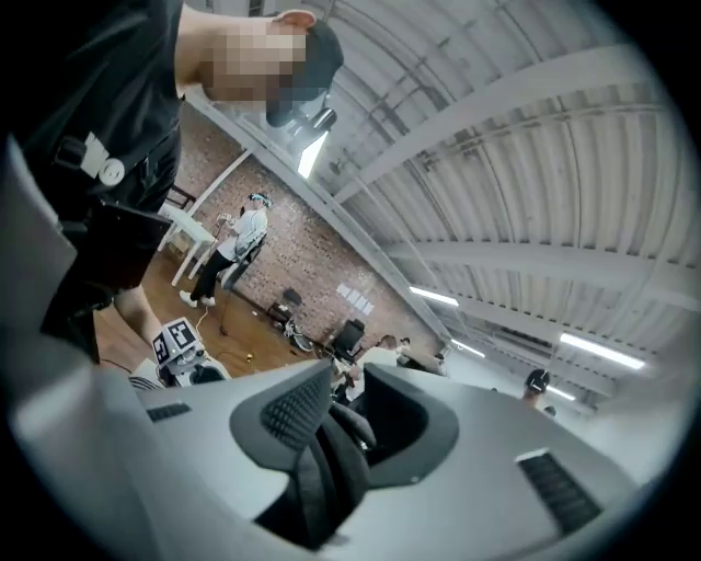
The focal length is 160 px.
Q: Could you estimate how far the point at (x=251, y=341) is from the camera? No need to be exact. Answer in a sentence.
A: The point at (x=251, y=341) lies at roughly 81 in from the camera.
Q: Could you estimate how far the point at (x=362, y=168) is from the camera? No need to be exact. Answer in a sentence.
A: The point at (x=362, y=168) lies at roughly 87 in from the camera.
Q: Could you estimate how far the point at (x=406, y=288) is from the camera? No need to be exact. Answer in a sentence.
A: The point at (x=406, y=288) lies at roughly 169 in from the camera.
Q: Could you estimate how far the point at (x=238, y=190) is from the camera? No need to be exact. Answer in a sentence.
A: The point at (x=238, y=190) lies at roughly 104 in from the camera.
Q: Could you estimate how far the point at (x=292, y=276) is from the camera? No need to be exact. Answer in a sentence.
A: The point at (x=292, y=276) lies at roughly 131 in from the camera.
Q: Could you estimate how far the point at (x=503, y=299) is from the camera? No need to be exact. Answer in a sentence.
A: The point at (x=503, y=299) lies at roughly 91 in from the camera.
